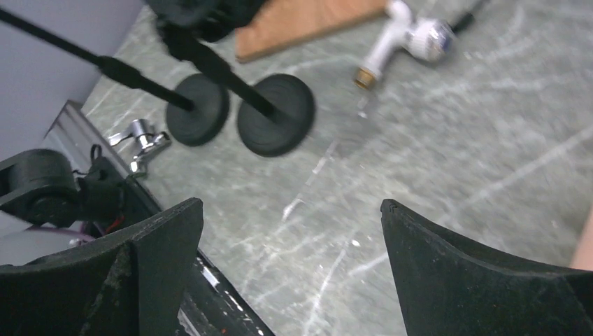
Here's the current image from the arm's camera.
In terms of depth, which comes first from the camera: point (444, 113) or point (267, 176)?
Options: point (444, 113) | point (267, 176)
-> point (444, 113)
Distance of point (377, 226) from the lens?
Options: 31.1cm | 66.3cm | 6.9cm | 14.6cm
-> 31.1cm
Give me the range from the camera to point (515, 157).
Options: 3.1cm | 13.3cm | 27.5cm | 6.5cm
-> 27.5cm
